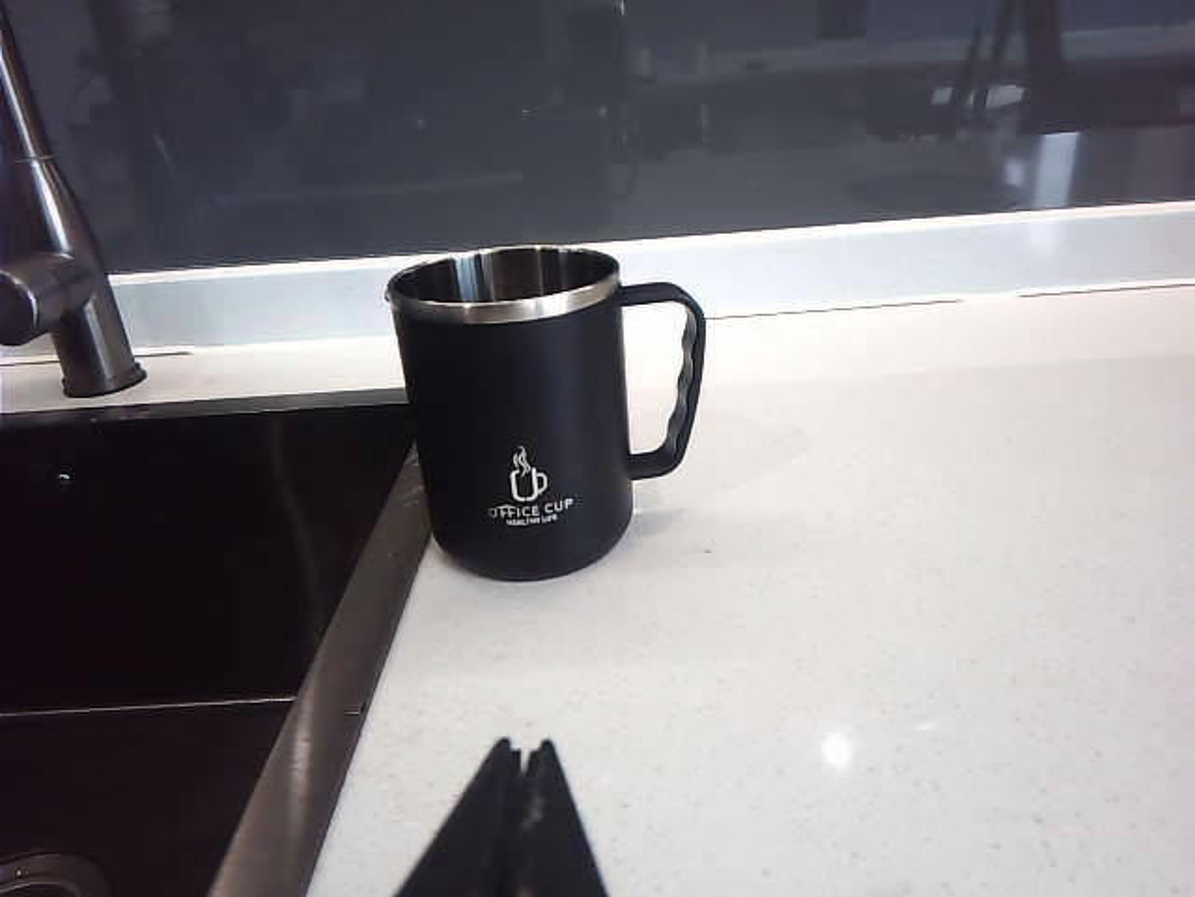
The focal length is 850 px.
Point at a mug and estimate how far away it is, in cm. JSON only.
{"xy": [518, 413], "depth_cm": 29.0}
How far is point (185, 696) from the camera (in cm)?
55.3
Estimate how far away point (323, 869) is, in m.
0.214
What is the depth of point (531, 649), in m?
0.286
